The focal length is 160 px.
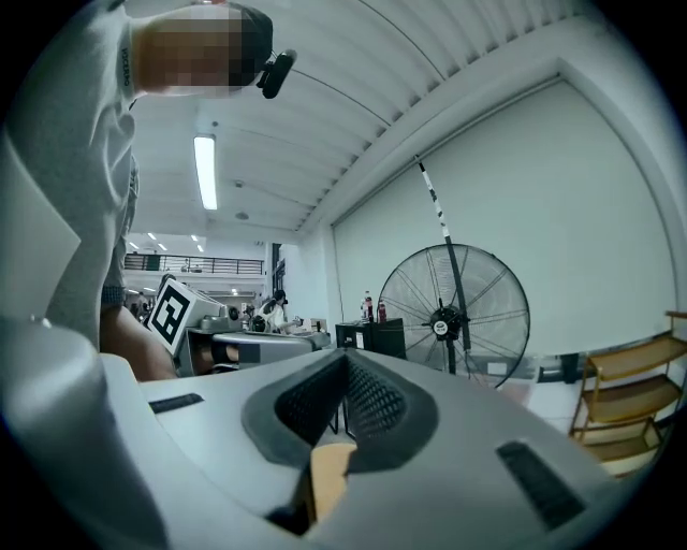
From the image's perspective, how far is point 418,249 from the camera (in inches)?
56.34

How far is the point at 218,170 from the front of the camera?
1.444 meters

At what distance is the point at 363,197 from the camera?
6.594 ft

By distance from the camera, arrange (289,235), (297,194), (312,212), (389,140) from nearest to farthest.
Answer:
(389,140)
(297,194)
(312,212)
(289,235)

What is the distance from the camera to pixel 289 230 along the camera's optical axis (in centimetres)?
331.1

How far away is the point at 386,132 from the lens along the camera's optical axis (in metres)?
1.323

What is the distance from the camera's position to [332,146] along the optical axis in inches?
58.69

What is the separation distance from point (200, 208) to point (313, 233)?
190.1cm

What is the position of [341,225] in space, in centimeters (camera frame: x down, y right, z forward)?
(-73.4, -3.6, 248.0)

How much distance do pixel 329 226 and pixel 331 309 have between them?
1.384m

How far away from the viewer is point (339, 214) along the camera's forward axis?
7.848ft

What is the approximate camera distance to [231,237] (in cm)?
263.1

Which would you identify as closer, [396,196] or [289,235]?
[396,196]

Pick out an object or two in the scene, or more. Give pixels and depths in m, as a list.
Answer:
- fan (453, 317): 0.658 m

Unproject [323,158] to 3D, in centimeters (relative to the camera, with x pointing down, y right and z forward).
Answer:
(-131.8, -23.9, 164.3)

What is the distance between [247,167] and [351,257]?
178.3 cm

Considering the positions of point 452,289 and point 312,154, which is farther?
point 312,154

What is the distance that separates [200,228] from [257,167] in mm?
1748
